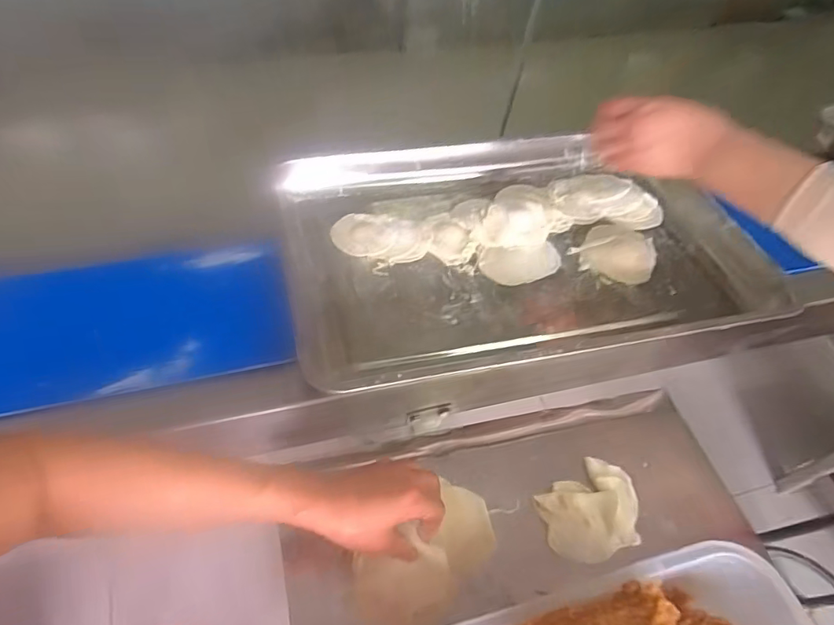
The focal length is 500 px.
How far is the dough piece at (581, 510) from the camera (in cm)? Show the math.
Opposite edges: (535, 507), (639, 507)
Real span ≈ 11.2 cm
Span in pixels = 639 - 535 = 104 px
Distance from the camera = focal length · real span / span in pixels = 500 · 11.2 / 104 = 53.8 cm
